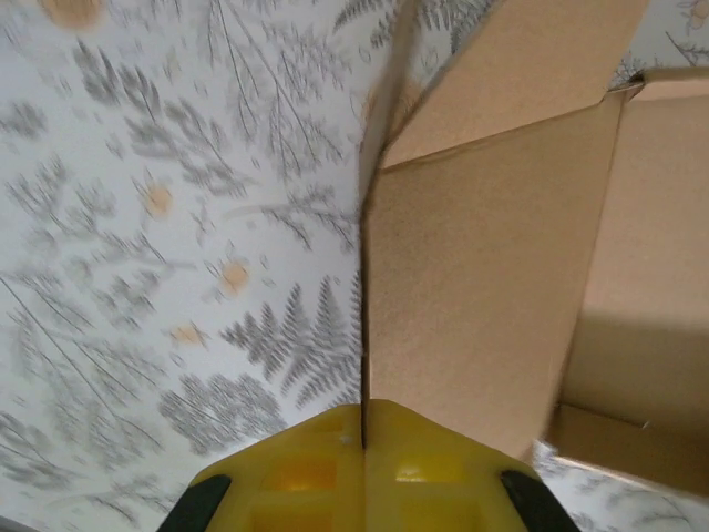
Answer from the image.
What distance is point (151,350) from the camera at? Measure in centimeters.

Approx. 24.7 cm.

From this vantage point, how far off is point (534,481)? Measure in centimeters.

Approx. 6.1 cm.

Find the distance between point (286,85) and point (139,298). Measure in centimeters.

Approx. 14.4 cm.

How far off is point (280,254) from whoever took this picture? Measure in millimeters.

Approx. 247 mm.

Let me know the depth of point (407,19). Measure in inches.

Approx. 9.3 in.

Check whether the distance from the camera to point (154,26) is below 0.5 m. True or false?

True.

